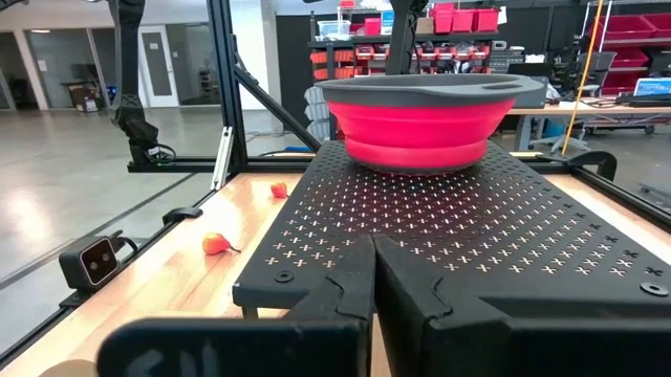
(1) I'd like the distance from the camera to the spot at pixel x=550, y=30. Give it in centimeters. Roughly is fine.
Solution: 372 cm.
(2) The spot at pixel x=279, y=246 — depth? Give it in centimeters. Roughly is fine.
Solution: 22 cm.
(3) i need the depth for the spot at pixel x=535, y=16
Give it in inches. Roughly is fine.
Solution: 146 in.
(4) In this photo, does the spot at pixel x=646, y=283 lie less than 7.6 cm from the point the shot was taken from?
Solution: No.
